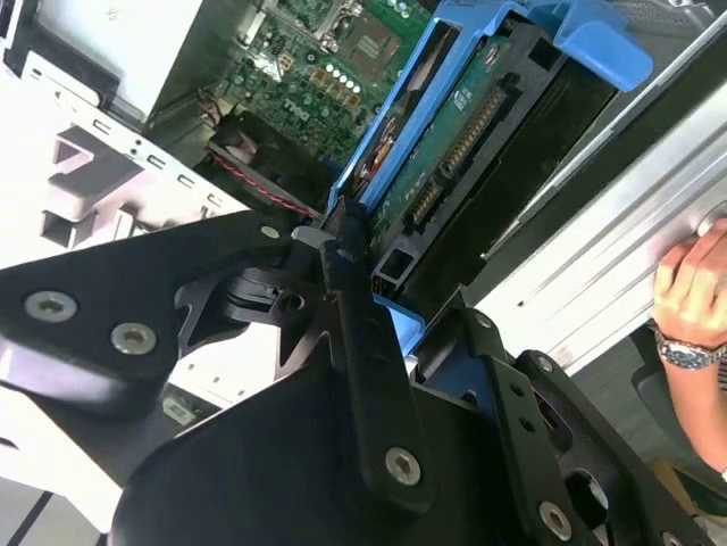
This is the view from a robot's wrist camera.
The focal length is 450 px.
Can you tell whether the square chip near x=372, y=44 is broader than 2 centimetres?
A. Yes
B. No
A. Yes
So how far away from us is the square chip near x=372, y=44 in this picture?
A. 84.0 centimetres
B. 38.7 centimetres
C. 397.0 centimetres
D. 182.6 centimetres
B. 38.7 centimetres
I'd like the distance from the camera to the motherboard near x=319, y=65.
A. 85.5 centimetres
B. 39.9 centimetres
B. 39.9 centimetres
